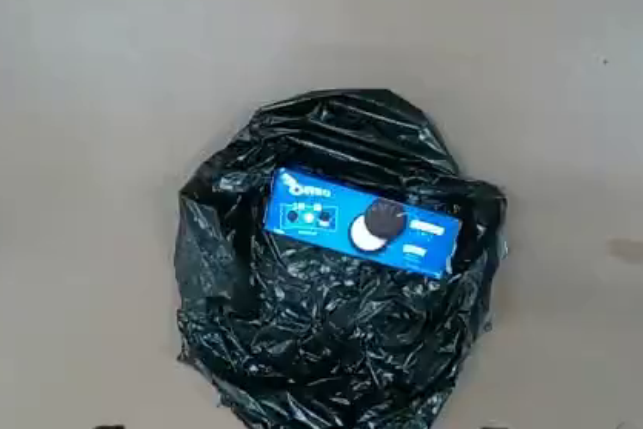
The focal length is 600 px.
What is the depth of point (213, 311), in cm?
61.6
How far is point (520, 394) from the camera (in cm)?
66.1
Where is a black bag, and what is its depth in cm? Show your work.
Pixel: (337, 351)
Opposite edges: (219, 154), (452, 387)
Span in the image = sqrt((452 - 219)^2 + (387 - 154)^2) = 330 px
Physical span ≈ 32.6 cm
Distance = focal length * physical span / span in the image = 600 * 32.6 / 330 = 59.3 cm
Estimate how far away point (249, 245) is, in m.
0.612
